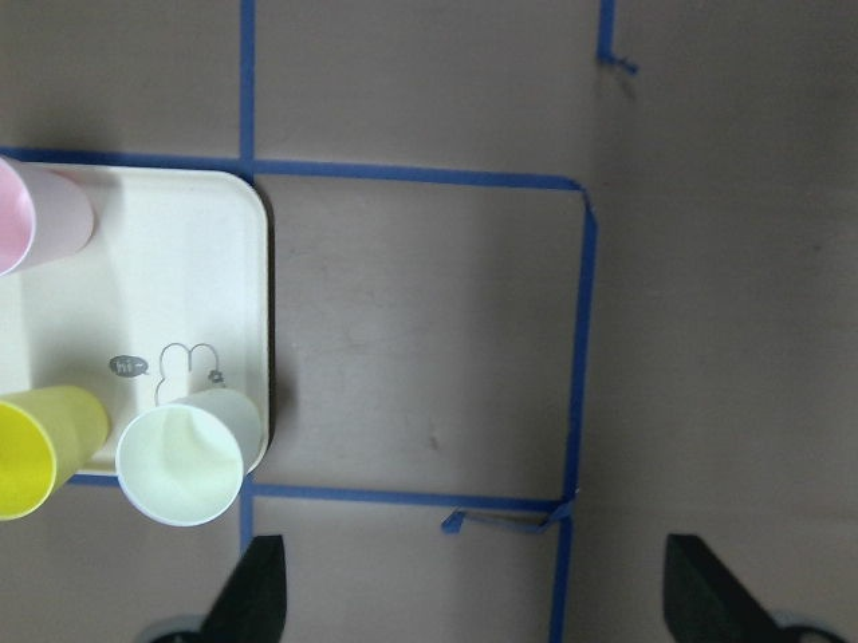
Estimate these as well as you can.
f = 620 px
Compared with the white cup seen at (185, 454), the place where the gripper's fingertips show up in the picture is lower.
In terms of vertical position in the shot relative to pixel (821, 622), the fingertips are further up.
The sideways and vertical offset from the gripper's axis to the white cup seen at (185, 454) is 19 centimeters left and 6 centimeters down.
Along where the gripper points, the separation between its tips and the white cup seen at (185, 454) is 27 centimeters.
